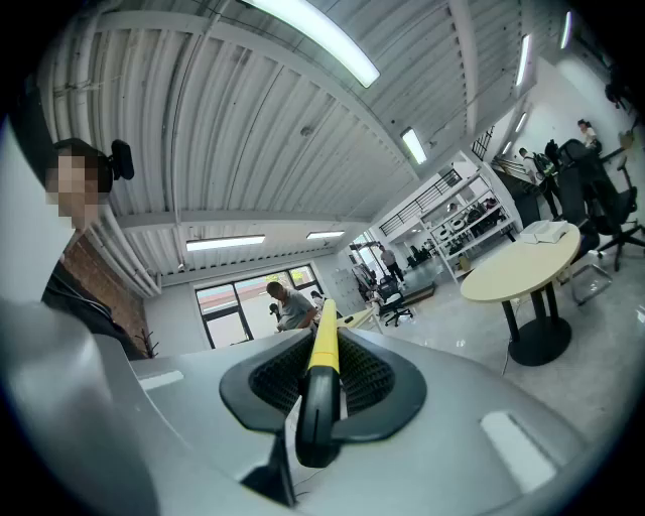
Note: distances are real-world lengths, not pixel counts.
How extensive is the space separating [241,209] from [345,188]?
199.3 cm

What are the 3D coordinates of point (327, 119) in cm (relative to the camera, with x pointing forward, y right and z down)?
(139.5, 3.1, -156.2)

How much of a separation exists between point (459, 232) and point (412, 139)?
243.8 cm

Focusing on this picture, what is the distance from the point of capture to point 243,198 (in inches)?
75.41

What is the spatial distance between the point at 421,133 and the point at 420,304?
3716 millimetres

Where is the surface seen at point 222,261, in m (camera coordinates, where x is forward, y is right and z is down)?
(3.079, -2.331, 0.141)

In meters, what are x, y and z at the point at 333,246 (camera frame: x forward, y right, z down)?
(5.560, 0.322, -0.332)

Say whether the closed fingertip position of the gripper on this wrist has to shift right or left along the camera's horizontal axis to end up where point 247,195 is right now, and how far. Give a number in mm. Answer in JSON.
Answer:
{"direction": "left", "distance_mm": 1069}

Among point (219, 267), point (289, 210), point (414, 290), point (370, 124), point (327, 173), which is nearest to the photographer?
point (370, 124)

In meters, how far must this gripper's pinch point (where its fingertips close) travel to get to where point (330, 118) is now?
2.08

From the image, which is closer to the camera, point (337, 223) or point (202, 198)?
point (202, 198)

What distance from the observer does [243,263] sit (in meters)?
3.62

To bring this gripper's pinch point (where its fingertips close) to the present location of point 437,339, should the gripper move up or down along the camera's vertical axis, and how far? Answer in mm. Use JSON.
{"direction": "down", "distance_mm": 1111}

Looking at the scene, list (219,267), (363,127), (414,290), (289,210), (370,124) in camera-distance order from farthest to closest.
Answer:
(414,290) > (219,267) > (289,210) > (363,127) > (370,124)

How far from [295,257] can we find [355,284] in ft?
7.46

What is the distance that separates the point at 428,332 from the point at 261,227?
11.228 feet

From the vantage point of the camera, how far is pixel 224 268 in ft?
10.69

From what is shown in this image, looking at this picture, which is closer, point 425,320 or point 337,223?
point 425,320

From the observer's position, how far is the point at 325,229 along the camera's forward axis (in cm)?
429.6

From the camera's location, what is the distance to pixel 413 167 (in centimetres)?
311.1

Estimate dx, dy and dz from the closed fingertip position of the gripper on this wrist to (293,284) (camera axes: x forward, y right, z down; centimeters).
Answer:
(449.9, -94.3, 86.0)

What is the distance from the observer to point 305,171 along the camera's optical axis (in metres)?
2.04

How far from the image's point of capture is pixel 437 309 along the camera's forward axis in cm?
244.9

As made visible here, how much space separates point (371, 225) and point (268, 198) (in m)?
3.55

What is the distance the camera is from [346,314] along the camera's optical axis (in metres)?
4.52

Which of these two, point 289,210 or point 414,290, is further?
point 414,290

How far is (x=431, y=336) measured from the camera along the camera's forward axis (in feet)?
5.95
